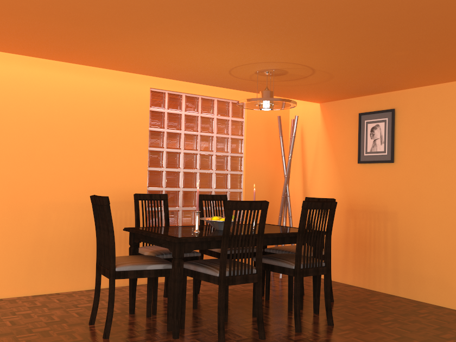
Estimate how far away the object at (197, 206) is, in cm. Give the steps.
Opposite edges: (197, 179), (197, 232)
Physical size ≈ 34.2 cm
Size in pixels = 232 - 179 = 53 px
Focal length ≈ 480 px
Distance = focal length · physical size / size in pixels = 480 · 34.2 / 53 = 309.7 cm
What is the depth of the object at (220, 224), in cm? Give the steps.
Opposite edges: (201, 219), (235, 219)
Physical size ≈ 23.1 cm
Size in pixels = 235 - 201 = 34 px
Distance = focal length · physical size / size in pixels = 480 · 23.1 / 34 = 326.1 cm
